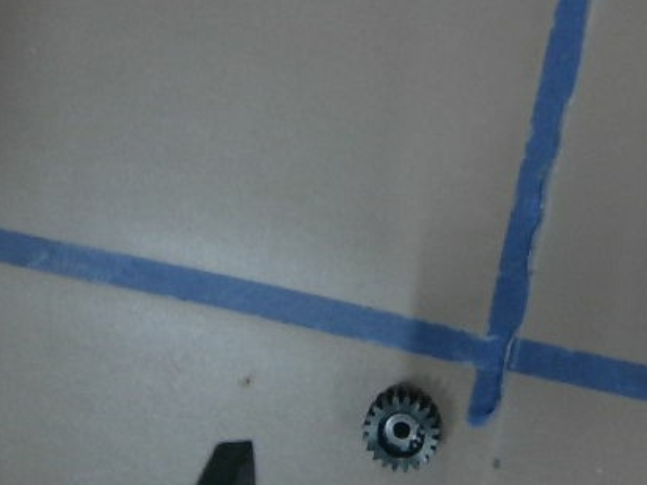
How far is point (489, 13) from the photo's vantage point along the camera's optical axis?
0.651 ft

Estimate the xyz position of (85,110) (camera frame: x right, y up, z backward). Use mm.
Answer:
(-70, 39, -223)

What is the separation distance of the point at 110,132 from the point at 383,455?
0.123m

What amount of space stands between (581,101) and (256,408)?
0.130 m

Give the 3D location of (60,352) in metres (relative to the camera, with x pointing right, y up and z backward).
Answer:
(-0.079, -0.033, -0.232)

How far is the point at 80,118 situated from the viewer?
8.81 inches

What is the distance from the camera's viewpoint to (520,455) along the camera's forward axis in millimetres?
210

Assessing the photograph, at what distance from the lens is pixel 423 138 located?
0.206 meters

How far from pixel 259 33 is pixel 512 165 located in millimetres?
82

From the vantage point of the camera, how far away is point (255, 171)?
0.708 feet

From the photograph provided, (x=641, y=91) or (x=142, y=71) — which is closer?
(x=641, y=91)

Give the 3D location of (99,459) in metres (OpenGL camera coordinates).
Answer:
(-0.067, -0.065, -0.234)

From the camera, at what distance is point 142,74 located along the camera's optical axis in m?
0.219

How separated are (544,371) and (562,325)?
0.047 ft

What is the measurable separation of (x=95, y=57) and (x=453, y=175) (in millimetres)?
111

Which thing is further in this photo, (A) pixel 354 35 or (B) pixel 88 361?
(B) pixel 88 361

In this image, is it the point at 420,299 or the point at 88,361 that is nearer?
the point at 420,299

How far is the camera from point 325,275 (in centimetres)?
21.5

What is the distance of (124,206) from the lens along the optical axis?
0.224m

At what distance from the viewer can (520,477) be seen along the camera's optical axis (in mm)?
211

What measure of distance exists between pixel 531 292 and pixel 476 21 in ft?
0.258
